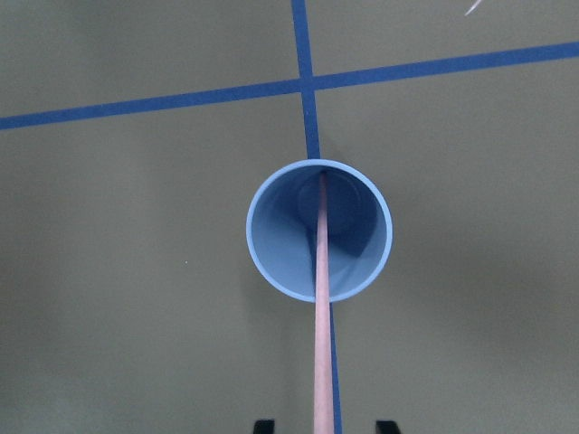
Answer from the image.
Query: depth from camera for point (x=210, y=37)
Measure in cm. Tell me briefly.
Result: Approximately 31.9 centimeters.
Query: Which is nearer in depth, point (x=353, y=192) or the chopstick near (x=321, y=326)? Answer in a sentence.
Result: The chopstick near (x=321, y=326) is the nearer one.
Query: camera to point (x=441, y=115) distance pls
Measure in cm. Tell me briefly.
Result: Depth: 30.3 centimeters.
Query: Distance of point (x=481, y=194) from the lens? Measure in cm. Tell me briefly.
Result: Roughly 30.8 centimeters.
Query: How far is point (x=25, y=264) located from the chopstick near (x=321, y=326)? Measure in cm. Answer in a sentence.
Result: I get 33.0 centimeters.
